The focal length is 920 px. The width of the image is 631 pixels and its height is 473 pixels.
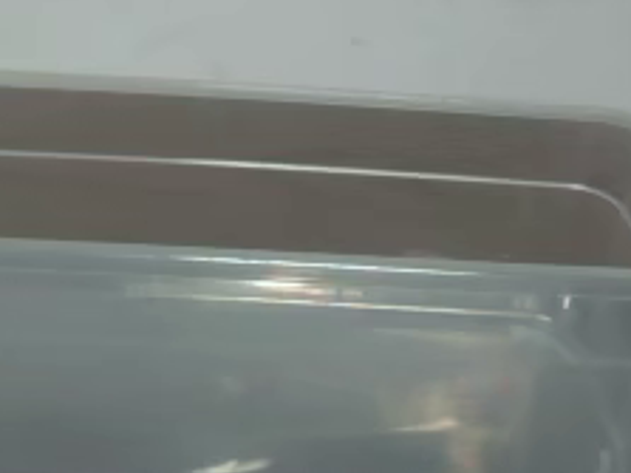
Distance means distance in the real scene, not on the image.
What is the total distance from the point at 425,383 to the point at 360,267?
0.055 m

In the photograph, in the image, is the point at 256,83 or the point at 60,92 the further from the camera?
the point at 256,83

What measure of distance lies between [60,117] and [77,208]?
0.125ft

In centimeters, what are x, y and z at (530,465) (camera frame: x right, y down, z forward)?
(7.3, 7.8, 30.9)

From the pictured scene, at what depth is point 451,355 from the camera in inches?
10.74

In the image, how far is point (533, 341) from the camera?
0.268 meters

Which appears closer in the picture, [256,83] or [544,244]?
[544,244]

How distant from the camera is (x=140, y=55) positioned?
601 mm

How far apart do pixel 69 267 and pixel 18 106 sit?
0.138 m

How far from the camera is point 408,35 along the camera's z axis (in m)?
0.590

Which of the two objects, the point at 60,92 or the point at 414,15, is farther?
the point at 414,15

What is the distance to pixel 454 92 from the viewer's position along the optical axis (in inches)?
23.93

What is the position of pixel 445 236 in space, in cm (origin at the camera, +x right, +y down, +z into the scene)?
(5.5, 0.0, 38.7)

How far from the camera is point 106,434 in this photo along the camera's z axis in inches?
11.77

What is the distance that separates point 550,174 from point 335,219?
90 mm

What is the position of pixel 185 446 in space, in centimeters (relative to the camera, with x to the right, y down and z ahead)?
(-4.3, 6.9, 30.3)

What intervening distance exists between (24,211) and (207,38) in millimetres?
247

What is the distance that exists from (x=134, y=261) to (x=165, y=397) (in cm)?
5.6

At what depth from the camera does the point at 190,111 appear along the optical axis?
36.7cm

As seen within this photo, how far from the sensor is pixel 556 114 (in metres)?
0.358

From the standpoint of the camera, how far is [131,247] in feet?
0.831
